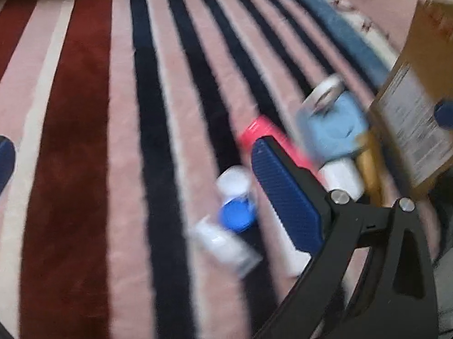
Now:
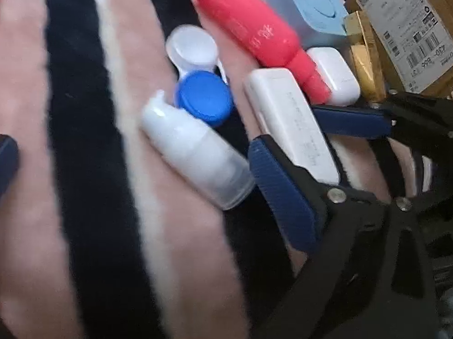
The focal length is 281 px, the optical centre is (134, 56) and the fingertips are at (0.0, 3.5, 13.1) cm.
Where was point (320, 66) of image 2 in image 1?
[329, 179]
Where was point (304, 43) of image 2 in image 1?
[321, 161]
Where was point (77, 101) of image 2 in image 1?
[162, 219]
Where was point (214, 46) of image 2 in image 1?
[246, 181]
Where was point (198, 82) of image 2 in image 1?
[232, 207]
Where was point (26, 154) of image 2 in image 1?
[133, 250]
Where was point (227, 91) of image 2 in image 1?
[251, 210]
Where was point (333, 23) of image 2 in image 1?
[345, 142]
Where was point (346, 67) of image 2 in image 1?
[353, 174]
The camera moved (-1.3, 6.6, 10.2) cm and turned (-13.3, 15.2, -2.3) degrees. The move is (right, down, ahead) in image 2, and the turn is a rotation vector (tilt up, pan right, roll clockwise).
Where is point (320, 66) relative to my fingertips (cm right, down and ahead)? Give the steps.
In image 1: (329, 179)
Lens distortion: too large to triangulate
Depth ≈ 17.1 cm
Right of the camera ≈ 13.5 cm
Down from the camera ≈ 0.8 cm
From the fingertips = (right, down, depth) − fingertips = (13.5, 0.8, 17.1) − (0.0, 3.5, 13.1) = (13.5, -2.7, 4.0) cm
Between the fingers? no
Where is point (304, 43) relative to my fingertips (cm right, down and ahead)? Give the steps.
In image 1: (321, 161)
Lens distortion: too large to triangulate
Depth ≈ 18.8 cm
Right of the camera ≈ 13.1 cm
Down from the camera ≈ -1.0 cm
From the fingertips = (right, down, depth) − fingertips = (13.1, -1.0, 18.8) − (0.0, 3.5, 13.1) = (13.1, -4.5, 5.7) cm
Between the fingers? no
